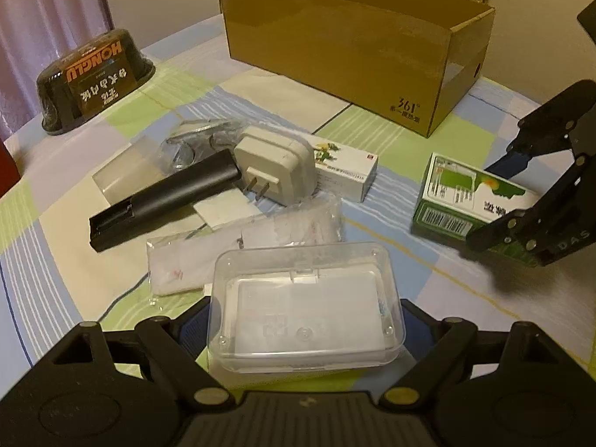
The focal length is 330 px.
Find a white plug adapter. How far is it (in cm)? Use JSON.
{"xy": [277, 164], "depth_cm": 23.2}
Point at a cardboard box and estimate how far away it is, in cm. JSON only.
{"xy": [401, 48], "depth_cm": 27.5}
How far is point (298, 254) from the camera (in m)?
0.149
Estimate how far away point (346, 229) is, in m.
0.262
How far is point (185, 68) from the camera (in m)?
0.447
